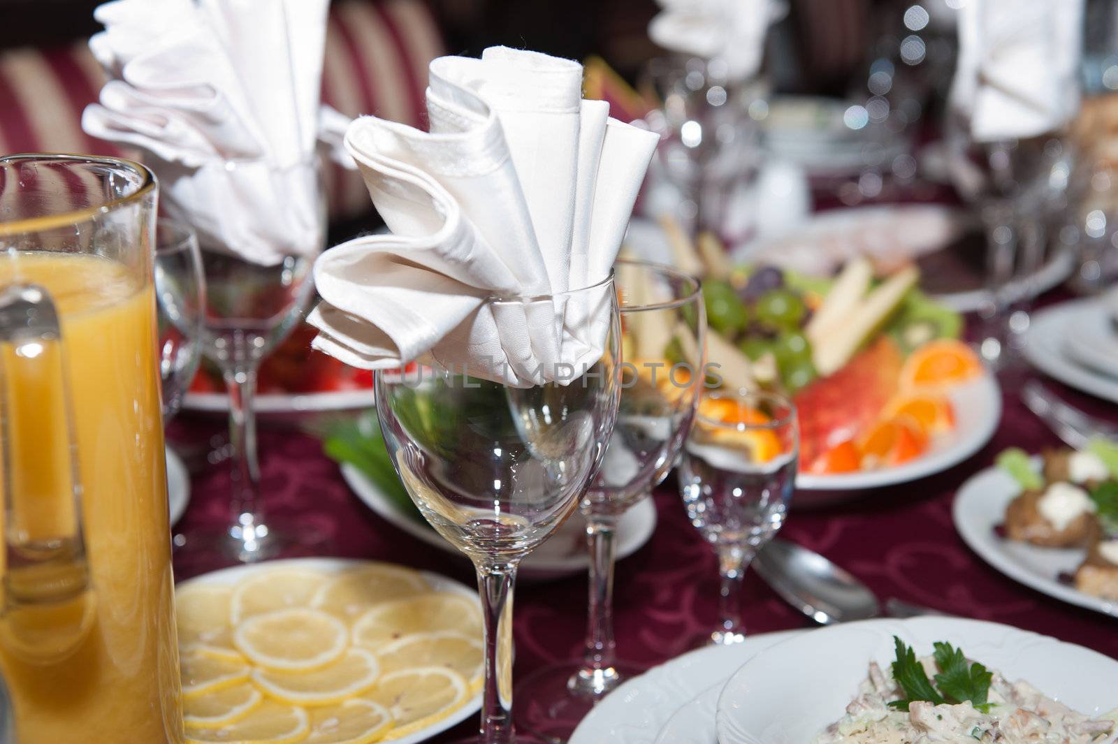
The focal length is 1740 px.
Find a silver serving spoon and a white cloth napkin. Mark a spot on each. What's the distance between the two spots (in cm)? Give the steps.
Silver serving spoon: pixel (824, 587), depth ≈ 85.8 cm
White cloth napkin: pixel (486, 225), depth ≈ 64.1 cm
Offset in the image plane ≈ 22.5 cm
Depth offset = 85.8 − 64.1 = 21.7 cm
Total distance = √(offset in the image plane² + depth offset²) = √(22.5² + 21.7²) = 31.3 cm
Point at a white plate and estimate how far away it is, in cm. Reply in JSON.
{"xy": [541, 559], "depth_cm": 86.4}
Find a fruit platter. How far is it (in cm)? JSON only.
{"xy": [850, 365], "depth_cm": 111.2}
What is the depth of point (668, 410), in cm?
77.9
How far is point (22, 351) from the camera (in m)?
0.58
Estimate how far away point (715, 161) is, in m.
1.33
